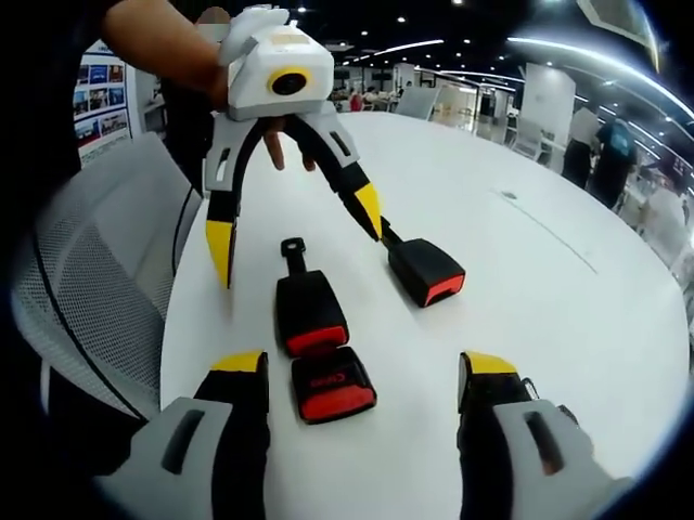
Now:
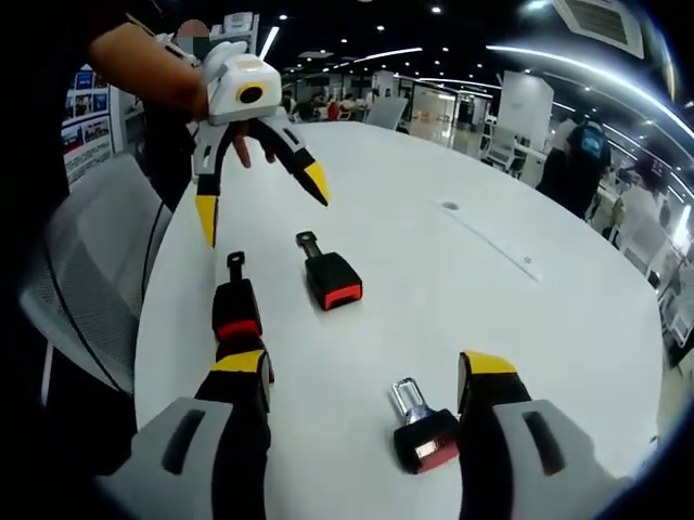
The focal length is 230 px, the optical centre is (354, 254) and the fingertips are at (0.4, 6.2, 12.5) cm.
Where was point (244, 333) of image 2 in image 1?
[333, 339]
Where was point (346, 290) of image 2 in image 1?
[448, 283]
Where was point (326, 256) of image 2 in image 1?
[413, 243]
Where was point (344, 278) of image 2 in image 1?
[444, 270]
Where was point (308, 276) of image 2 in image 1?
[395, 268]
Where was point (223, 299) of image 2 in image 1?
[290, 298]
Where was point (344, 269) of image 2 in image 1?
[440, 258]
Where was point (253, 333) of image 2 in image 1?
[341, 339]
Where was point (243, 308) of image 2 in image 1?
[324, 308]
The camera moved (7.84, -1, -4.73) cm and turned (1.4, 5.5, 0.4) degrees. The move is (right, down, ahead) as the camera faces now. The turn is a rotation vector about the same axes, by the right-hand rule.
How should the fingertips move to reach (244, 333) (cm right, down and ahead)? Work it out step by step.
Match in image 1: (333, 339)
Lens distortion: too large to triangulate
Estimated depth ≈ 20.1 cm
Right of the camera ≈ -11.0 cm
Down from the camera ≈ 7.9 cm
Offset = (right, down, depth) - fingertips = (-11.0, 7.9, 20.1) - (0.4, 6.2, 12.5) = (-11.4, 1.7, 7.6) cm
Between the fingers? no
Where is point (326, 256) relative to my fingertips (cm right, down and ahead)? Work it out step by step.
Match in image 1: (413, 243)
Lens distortion: small
With the camera's turn undone = (413, 243) rotated by (-1.4, -5.5, -0.4) degrees = (390, 248)
Parallax in x = 390 - 326 = 64 px
Pixels from centre = 390 - 354 = 36 px
Depth = (focal length × move right - pixels from centre × move ahead) / parallax = (230 × 7.84 - 36 × (-4.73)) / 64 = (1803.2 - (-170.28)) / 64 = 1973.48 / 64 = 30.8 cm
Right of the camera = (x - centre x) × depth / focal length = (326 - 354) × 30.8 / 230 = -3.7 cm
Down from the camera = (y - centre y) × depth / focal length = (256 - 254) × 30.8 / 230 = 0.3 cm
Offset = (right, down, depth) - fingertips = (-3.7, 0.3, 30.8) - (0.4, 6.2, 12.5) = (-4.1, -5.9, 18.3) cm
Between the fingers? no
